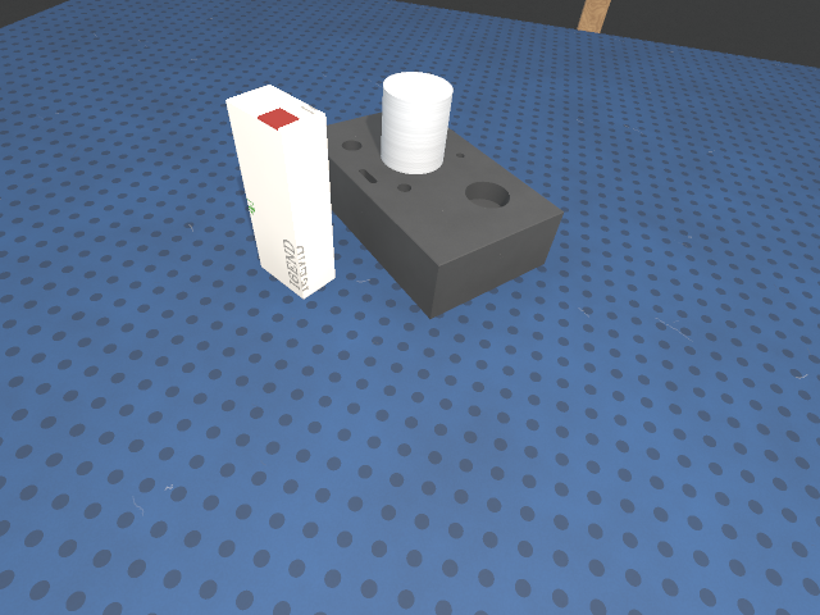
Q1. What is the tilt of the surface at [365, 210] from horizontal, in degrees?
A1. About 90°

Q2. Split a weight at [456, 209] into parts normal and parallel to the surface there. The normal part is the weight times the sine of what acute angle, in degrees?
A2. About 90°

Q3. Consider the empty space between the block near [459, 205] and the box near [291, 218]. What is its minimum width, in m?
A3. About 0.03 m

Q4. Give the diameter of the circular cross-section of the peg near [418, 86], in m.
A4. About 0.04 m

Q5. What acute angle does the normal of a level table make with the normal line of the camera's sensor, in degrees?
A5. About 42°

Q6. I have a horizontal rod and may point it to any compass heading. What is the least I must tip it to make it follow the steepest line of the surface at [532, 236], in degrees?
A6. About 90°

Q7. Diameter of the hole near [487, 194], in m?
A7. About 0.03 m

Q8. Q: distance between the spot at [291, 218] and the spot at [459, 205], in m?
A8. About 0.09 m

